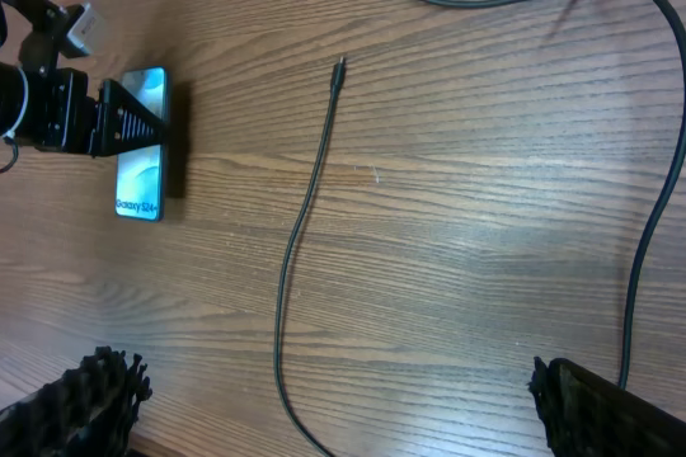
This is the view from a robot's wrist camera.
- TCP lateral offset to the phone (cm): 21.2 left
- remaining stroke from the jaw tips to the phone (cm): 34.3
